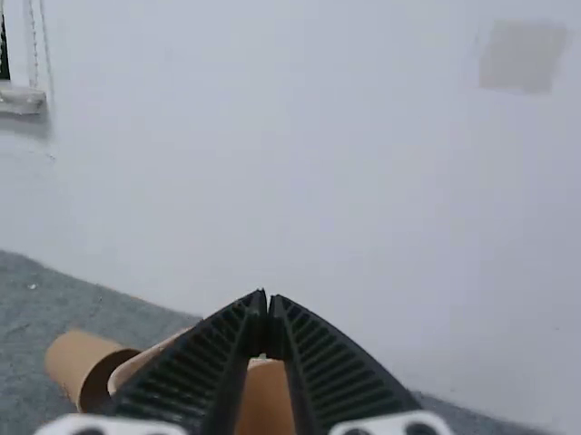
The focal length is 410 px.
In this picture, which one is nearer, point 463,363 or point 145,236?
point 463,363

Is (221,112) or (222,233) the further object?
(222,233)

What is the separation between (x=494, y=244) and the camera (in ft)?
1.382

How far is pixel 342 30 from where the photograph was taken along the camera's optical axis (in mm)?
396

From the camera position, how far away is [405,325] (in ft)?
1.612

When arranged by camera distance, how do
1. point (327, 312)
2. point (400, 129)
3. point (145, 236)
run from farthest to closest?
1. point (145, 236)
2. point (327, 312)
3. point (400, 129)

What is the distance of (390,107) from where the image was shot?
1.336ft

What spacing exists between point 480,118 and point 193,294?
429 mm

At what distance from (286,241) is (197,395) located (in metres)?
0.429

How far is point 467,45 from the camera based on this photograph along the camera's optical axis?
36.7 cm

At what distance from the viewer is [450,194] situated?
1.364 ft

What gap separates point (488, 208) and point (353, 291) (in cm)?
18.3

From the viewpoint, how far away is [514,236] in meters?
0.411

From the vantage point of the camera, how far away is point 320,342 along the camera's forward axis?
0.100 m

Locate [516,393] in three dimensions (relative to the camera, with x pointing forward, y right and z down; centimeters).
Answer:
(46.3, 24.5, 19.8)

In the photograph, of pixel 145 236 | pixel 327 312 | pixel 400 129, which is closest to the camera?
pixel 400 129

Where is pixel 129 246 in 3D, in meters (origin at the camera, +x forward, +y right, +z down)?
(0.597, -0.247, 0.041)

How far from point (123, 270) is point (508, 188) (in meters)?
0.525

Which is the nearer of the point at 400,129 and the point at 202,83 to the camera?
the point at 400,129

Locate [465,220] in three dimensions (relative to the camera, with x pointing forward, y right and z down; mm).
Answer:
(422, 171, 2)

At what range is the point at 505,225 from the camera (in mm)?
410

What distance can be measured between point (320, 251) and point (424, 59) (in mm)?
240
